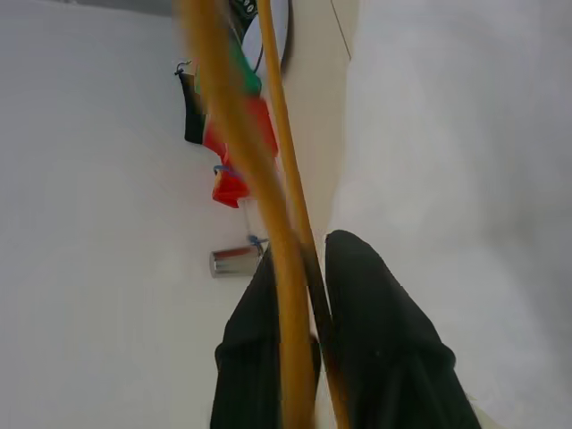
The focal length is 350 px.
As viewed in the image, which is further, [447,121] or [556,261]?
[447,121]

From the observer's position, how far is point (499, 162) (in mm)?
174

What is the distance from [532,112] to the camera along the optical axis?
157mm

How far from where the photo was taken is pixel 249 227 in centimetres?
65.4

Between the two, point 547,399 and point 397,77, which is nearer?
point 547,399

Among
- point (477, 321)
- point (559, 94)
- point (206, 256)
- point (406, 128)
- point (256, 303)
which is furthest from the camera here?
point (206, 256)

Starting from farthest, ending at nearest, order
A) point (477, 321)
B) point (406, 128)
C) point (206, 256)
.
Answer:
point (206, 256) > point (406, 128) > point (477, 321)

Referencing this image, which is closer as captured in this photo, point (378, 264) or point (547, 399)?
point (378, 264)

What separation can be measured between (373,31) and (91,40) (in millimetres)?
782

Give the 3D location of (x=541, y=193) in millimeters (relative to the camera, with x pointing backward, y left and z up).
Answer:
(-155, -114, 11)

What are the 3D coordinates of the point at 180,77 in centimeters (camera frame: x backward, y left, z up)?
(-78.3, 23.0, 31.1)

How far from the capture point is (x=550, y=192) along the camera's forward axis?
0.496ft

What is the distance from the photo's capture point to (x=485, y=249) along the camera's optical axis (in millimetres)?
184

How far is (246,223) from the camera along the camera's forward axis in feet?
2.184

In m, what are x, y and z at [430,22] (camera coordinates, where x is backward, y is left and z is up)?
(-0.211, -0.088, 0.118)

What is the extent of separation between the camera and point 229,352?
0.063 meters

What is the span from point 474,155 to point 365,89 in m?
0.120

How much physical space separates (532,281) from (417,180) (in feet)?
0.306

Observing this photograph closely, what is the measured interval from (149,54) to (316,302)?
2.928ft

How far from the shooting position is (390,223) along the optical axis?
262mm

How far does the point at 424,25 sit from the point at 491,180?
108mm

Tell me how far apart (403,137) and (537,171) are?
99 mm

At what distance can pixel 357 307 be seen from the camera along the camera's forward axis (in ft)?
0.221
